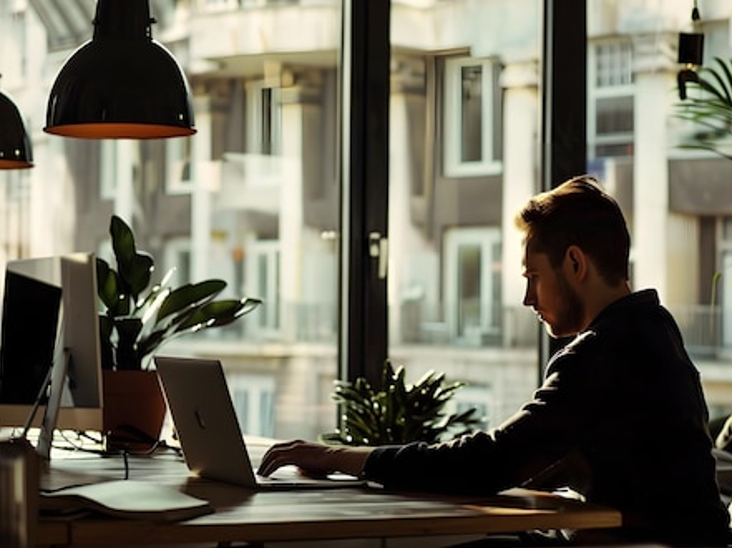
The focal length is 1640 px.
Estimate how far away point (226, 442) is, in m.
2.988
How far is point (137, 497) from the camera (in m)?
2.463
